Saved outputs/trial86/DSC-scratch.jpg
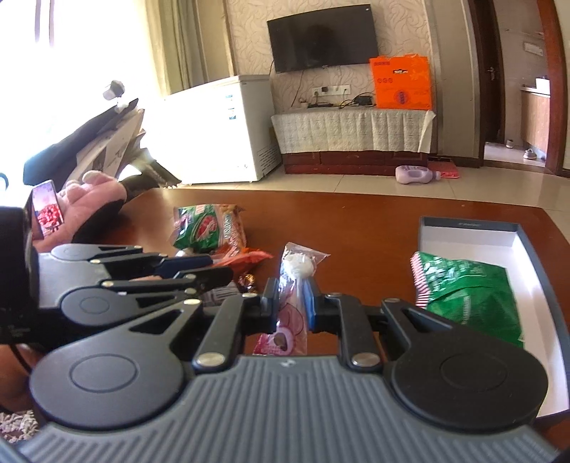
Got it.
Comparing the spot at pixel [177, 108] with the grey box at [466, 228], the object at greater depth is the spot at pixel [177, 108].
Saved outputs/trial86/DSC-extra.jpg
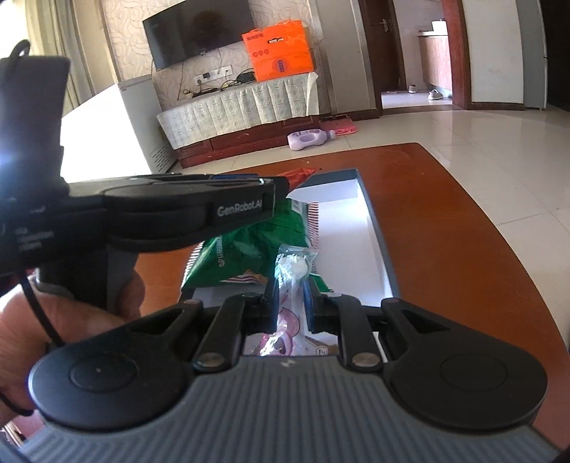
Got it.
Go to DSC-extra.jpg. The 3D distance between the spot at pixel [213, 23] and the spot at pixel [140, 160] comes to 1.22 m.
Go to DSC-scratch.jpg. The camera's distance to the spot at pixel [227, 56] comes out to 2.19 m.
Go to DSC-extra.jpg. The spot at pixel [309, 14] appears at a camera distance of 1.59 m.
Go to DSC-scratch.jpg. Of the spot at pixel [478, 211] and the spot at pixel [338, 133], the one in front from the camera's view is the spot at pixel [478, 211].
